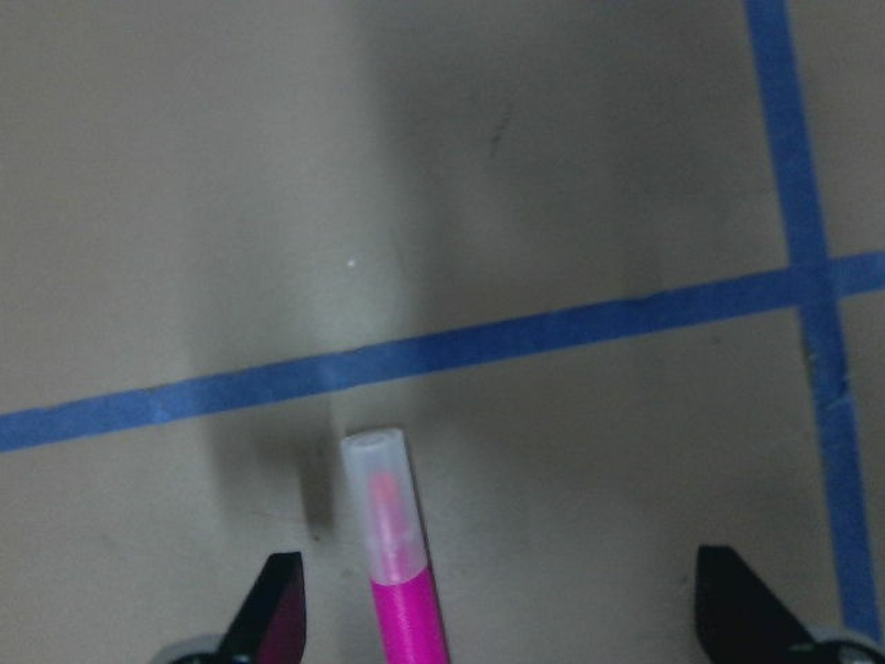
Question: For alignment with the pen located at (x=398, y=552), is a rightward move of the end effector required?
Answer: Nope

